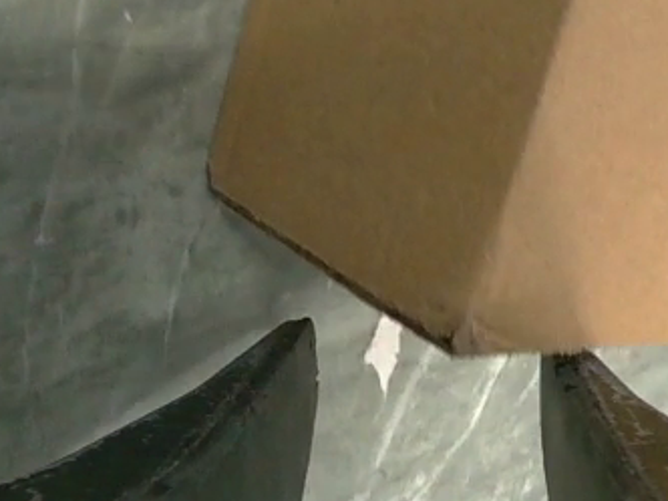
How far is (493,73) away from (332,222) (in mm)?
32

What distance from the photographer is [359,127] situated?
0.383 ft

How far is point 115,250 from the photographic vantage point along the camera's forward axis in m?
0.141

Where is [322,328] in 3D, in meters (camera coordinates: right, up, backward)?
(-0.002, -0.015, -0.174)

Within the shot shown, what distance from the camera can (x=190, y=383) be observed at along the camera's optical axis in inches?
6.30

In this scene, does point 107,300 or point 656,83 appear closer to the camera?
point 656,83

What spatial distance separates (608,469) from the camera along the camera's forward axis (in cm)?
8.4

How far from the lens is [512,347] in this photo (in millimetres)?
109

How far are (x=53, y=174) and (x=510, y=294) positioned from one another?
0.068 m

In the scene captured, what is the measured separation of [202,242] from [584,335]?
0.218ft

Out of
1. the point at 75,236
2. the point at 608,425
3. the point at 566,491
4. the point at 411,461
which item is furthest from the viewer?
the point at 411,461

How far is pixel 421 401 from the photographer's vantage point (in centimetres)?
20.2

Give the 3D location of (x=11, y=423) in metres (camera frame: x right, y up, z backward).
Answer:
(-0.049, -0.027, -0.143)

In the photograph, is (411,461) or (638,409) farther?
(411,461)

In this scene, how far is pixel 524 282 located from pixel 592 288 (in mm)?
15

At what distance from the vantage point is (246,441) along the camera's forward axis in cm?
10.6

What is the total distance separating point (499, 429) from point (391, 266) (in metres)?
0.130

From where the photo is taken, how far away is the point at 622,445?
3.49 inches

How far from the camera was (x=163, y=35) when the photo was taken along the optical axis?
0.132 m

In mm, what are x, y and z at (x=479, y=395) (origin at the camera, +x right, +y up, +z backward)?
(37, -36, -215)

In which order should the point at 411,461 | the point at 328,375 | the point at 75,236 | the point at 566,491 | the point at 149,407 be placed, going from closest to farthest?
the point at 566,491
the point at 75,236
the point at 149,407
the point at 328,375
the point at 411,461

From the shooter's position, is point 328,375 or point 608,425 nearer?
point 608,425
